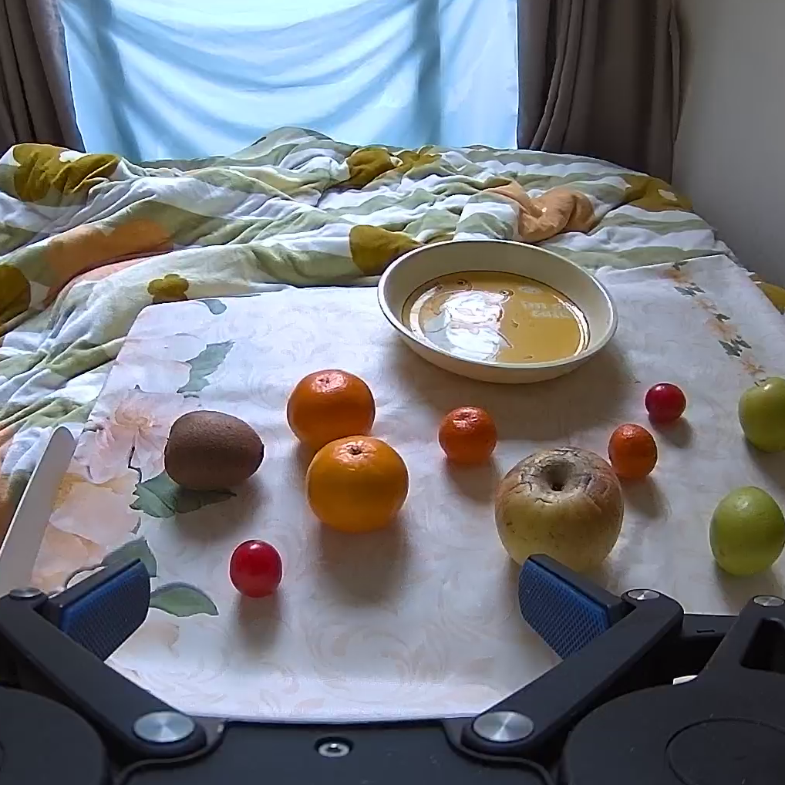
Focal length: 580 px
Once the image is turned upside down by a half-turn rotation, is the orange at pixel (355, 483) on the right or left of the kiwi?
Left

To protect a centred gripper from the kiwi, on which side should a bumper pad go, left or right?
Left

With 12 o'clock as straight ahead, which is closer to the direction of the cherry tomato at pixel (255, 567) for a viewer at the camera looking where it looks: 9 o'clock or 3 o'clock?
9 o'clock

